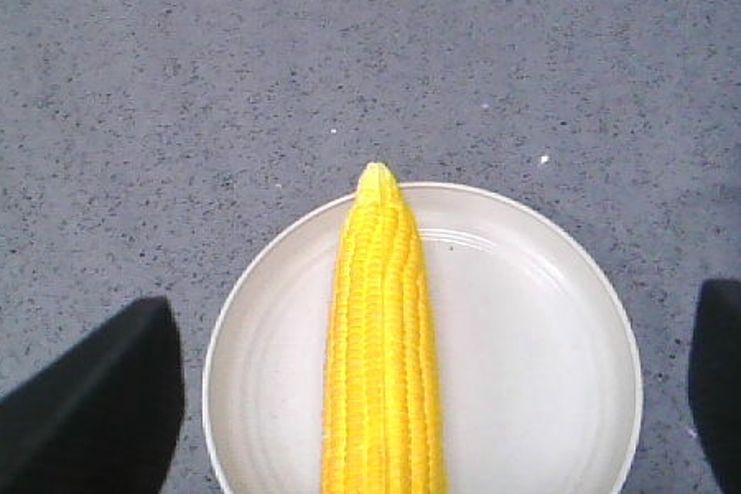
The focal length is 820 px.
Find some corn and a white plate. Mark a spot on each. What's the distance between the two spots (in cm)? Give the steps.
Corn: pixel (381, 452), depth ≈ 32.3 cm
White plate: pixel (539, 358), depth ≈ 39.3 cm
Offset in the image plane ≈ 7.3 cm
Depth offset = 39.3 - 32.3 = 7.0 cm
Total distance = √(offset in the image plane² + depth offset²) = √(7.3² + 7.0²) = 10.1 cm
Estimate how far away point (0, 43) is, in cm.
54.3
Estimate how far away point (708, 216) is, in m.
0.454
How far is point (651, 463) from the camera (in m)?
0.370
